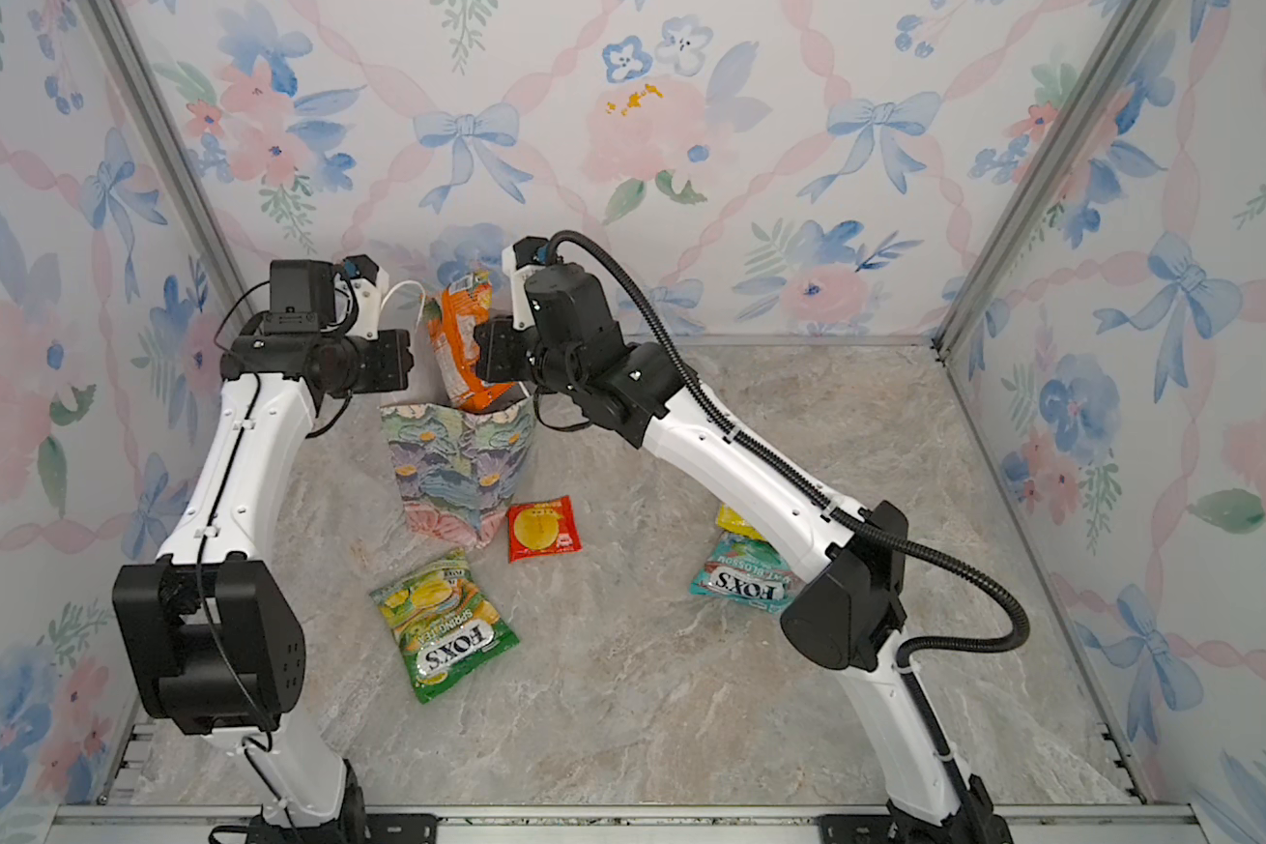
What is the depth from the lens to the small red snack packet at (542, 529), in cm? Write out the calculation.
Edges: (506, 535), (578, 523)
Actual size: about 10.1 cm
Size in pixels = sqrt((578 - 506)^2 + (535 - 523)^2) = 73 px
Focal length: about 720 px
Distance from the camera = focal length * actual size / size in pixels = 720 * 10.1 / 73 = 99.6 cm
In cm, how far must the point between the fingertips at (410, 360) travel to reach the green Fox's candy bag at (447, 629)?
33.2
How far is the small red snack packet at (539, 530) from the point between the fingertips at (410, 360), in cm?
29.5
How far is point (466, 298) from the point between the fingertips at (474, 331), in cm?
3.9
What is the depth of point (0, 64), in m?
0.697
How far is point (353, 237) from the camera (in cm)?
111.4
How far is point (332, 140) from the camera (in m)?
0.993
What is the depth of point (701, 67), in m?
0.923
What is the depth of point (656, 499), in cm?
103.9
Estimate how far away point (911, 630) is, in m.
0.917
